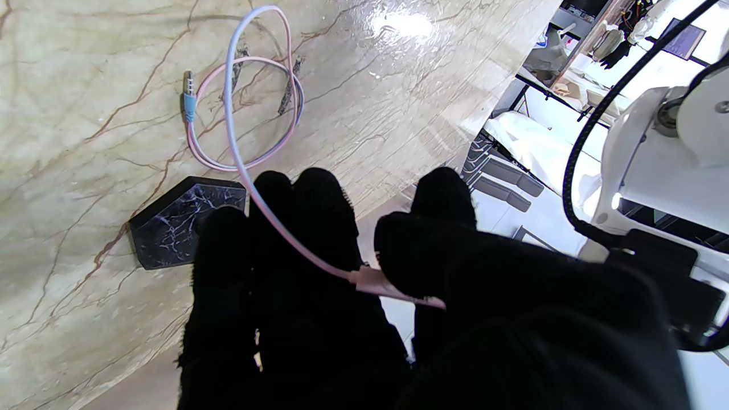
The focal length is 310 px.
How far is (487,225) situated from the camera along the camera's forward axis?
984mm

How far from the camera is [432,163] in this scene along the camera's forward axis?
79.0 cm

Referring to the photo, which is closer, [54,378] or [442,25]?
[54,378]

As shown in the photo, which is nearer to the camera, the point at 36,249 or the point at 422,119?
the point at 36,249

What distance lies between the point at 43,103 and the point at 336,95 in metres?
0.22

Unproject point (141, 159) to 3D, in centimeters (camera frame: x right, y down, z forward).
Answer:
(-14.3, -2.9, 19.9)

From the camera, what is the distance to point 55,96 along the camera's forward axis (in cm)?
14.5

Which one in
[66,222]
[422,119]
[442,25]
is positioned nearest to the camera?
[66,222]

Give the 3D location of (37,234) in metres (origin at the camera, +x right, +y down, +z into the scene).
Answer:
(-0.191, 0.017, 0.179)

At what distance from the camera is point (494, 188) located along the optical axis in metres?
1.11

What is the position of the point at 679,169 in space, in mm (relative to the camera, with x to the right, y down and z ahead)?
(176, -20, 171)

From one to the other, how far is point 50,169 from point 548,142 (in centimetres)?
521.4

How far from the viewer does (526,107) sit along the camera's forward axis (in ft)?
16.00

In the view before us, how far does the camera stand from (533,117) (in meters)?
4.86

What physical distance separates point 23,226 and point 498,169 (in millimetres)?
1217

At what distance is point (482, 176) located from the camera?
113.3cm

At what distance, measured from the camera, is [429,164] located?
77.9 cm

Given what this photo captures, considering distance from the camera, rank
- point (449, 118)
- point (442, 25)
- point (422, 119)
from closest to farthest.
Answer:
point (442, 25) < point (422, 119) < point (449, 118)

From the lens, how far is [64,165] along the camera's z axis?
0.550 ft

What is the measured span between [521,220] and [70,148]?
1.12 metres

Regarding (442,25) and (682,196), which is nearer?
(682,196)

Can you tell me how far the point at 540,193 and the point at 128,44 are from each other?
4.115 feet

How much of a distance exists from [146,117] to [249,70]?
2.88 inches
